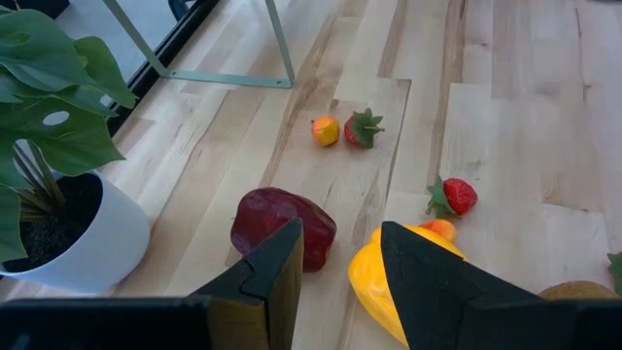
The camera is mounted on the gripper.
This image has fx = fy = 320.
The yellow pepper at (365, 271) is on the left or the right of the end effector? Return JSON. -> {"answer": "right"}
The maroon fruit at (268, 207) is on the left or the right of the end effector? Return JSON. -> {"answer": "left"}
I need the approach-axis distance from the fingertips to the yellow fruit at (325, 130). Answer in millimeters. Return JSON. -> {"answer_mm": 226}
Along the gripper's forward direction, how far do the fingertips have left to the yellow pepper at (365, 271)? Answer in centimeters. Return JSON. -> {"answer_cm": 7.8}
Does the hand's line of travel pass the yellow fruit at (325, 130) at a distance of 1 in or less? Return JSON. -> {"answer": true}
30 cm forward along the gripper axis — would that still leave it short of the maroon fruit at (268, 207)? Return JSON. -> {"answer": false}
